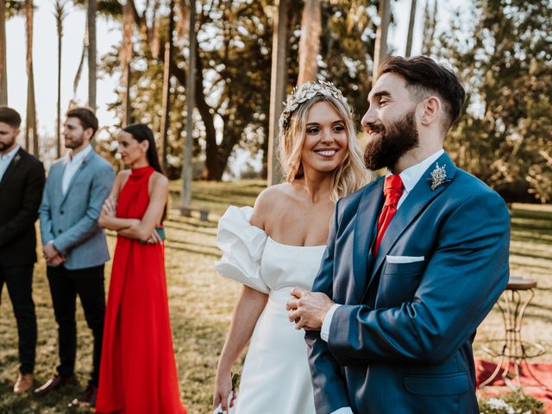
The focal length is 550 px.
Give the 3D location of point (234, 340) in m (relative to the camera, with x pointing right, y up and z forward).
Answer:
(-0.21, -0.68, 2.78)

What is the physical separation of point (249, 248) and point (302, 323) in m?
0.85

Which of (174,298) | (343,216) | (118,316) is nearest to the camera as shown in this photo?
(343,216)

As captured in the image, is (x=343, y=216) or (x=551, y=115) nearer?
(x=343, y=216)

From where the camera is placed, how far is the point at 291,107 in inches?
106

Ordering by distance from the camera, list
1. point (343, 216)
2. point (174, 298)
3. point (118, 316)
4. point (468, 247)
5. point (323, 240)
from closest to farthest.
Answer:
point (468, 247), point (343, 216), point (323, 240), point (118, 316), point (174, 298)

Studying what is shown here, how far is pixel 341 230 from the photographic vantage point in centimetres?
209

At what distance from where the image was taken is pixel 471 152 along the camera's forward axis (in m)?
23.8

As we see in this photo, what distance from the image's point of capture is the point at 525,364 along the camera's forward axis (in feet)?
19.2

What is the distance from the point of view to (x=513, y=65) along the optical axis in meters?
26.8

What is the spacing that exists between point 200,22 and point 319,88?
84.5ft

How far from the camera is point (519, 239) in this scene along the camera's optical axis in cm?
1836

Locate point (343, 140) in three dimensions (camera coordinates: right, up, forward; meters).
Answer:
(0.32, 0.32, 2.61)

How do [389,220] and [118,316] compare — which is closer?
[389,220]

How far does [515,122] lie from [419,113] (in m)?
27.0

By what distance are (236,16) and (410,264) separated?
25439 mm

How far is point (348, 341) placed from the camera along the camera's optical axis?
1757 millimetres

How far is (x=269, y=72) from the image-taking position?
2764 cm

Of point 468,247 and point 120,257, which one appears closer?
point 468,247

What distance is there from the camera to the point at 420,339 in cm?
164

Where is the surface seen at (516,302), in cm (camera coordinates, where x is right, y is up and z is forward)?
(418, -166, 953)

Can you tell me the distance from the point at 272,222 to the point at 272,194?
0.50 feet

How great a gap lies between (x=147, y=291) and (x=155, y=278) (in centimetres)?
12
